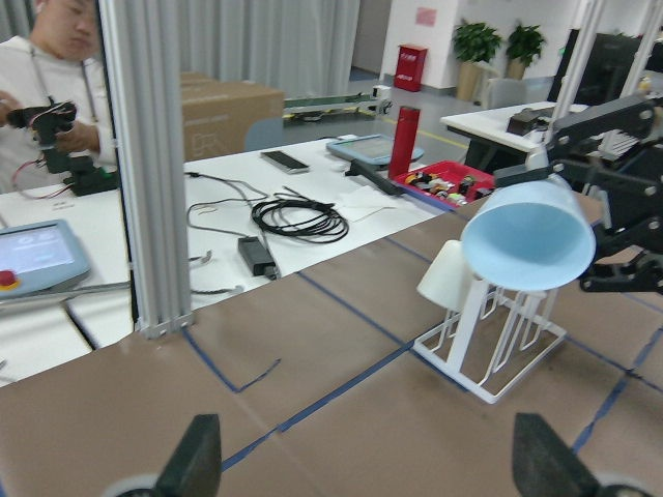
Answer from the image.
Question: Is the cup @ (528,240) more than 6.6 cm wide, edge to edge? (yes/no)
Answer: yes

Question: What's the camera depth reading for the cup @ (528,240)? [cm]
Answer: 39.9 cm

